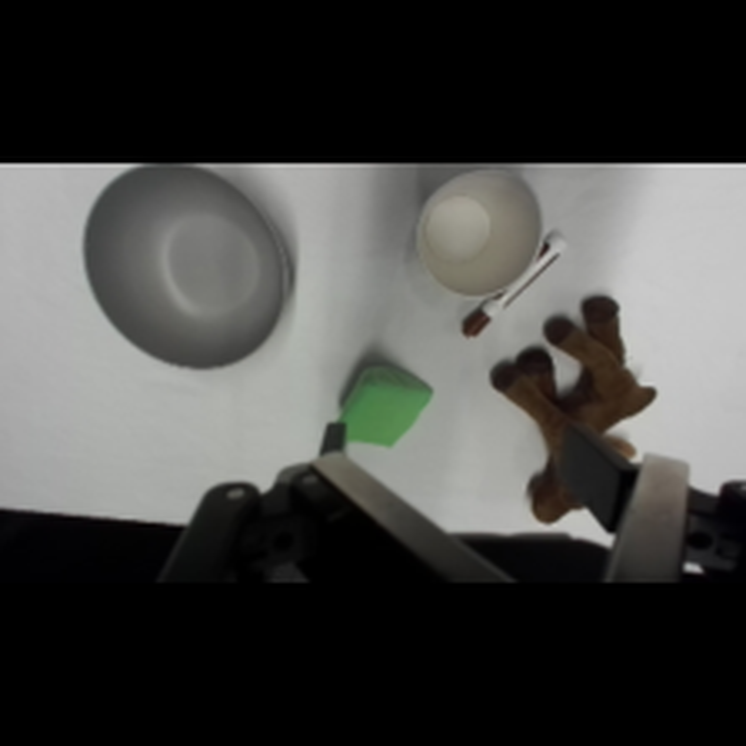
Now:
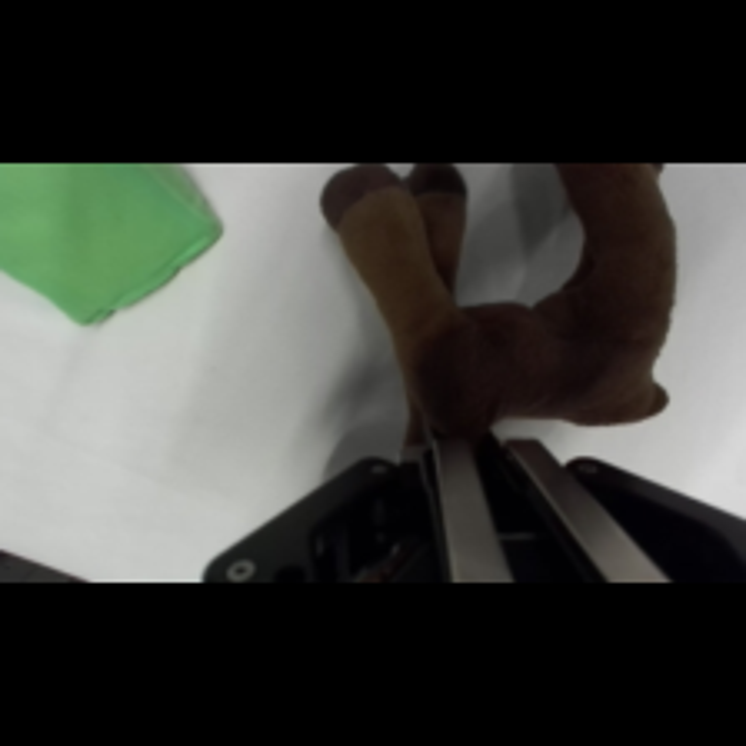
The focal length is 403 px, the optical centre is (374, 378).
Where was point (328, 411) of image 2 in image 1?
[495, 445]
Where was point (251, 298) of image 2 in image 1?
[450, 412]
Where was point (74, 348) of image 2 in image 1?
[386, 453]
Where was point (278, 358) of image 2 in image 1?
[467, 431]
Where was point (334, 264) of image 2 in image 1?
[481, 388]
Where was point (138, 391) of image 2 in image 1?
[414, 462]
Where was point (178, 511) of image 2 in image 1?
[442, 503]
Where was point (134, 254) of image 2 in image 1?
[408, 417]
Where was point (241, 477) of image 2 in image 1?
[465, 482]
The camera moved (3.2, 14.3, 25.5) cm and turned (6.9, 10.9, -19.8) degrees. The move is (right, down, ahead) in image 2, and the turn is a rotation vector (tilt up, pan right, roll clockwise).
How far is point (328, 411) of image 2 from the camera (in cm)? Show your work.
Same point in image 1: (495, 445)
Lens distortion: small
Without the rotation = (495, 445) rotated by (-6.9, -10.9, 19.8) degrees = (381, 517)
Disparity in y = 517 - 411 = 106 px
Pixels from centre = 517 - 378 = 139 px
Depth = (focal length * move down - pixels from centre * move ahead) / disparity = (403 * 14.3 - 139 * 25.5) / 106 = (5762.9 - 3544.5) / 106 = 2218.4 / 106 = 20.9 cm
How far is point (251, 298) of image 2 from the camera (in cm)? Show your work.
Same point in image 1: (450, 412)
Lens distortion: small
Without the rotation = (450, 412) rotated by (-6.9, -10.9, 19.8) degrees = (350, 471)
Disparity in y = 471 - 298 = 173 px
Pixels from centre = 471 - 378 = 93 px
Depth = (focal length * move down - pixels from centre * move ahead) / disparity = (403 * 14.3 - 93 * 25.5) / 173 = (5762.9 - 2371.5) / 173 = 3391.4 / 173 = 19.6 cm
